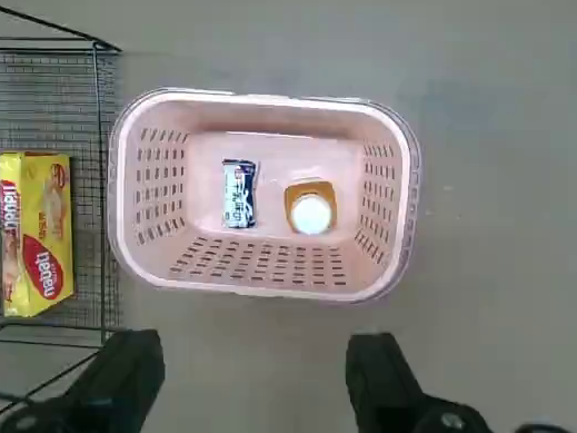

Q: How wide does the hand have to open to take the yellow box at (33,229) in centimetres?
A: about 9.1 centimeters
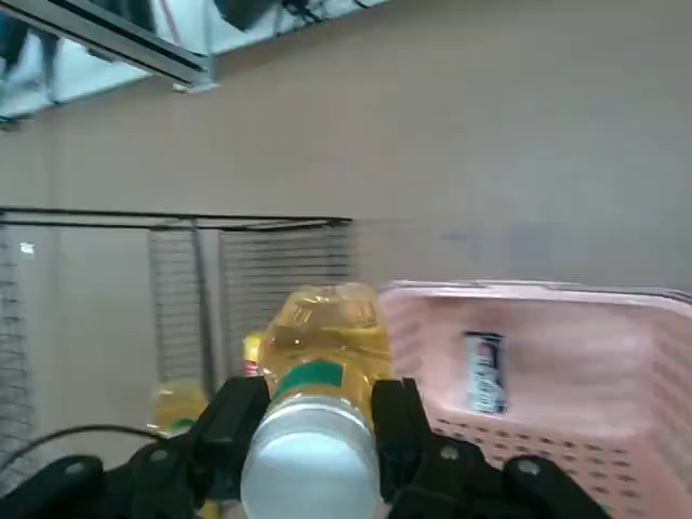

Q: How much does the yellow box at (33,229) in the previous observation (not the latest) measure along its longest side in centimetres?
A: about 20.3 centimeters
